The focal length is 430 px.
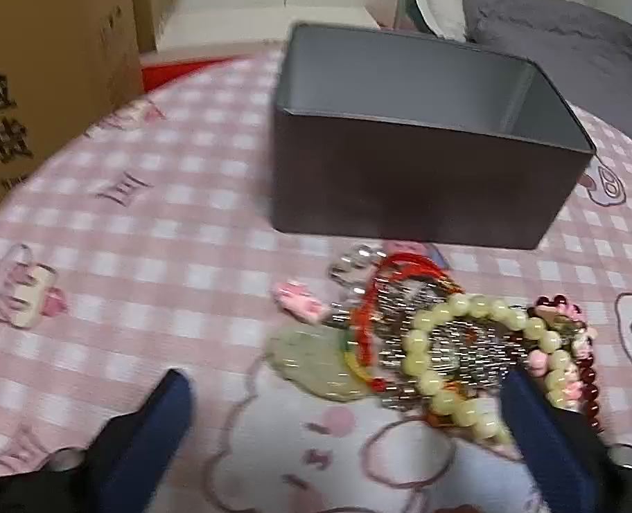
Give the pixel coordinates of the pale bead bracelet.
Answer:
(454, 361)

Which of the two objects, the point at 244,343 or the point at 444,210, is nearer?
the point at 244,343

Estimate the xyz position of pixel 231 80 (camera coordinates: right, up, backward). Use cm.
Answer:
(-6.2, 12.5, -28.4)

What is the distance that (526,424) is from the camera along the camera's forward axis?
91 mm

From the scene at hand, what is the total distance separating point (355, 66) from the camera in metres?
0.225

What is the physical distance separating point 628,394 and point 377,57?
219 millimetres

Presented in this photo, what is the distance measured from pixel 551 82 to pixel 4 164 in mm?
934

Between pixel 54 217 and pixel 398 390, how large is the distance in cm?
18.9

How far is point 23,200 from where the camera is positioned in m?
0.203

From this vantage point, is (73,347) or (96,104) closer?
(73,347)

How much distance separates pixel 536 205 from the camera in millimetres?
180

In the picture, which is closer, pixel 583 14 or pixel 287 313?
pixel 287 313

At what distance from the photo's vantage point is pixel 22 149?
27.07 inches

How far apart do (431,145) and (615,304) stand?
0.135 m

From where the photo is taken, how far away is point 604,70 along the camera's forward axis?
85.9cm

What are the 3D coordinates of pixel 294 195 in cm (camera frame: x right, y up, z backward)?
(-0.9, 2.6, -18.3)

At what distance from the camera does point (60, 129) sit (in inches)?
26.84

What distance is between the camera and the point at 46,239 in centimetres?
18.8
